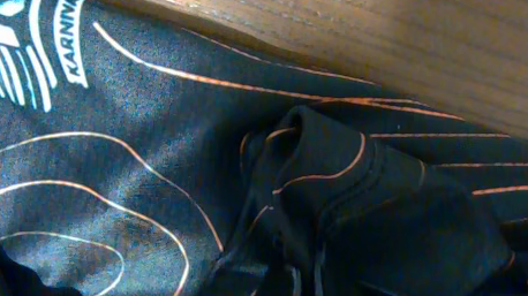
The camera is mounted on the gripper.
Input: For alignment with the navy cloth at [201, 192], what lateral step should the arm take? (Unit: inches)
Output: left 0.9 inches
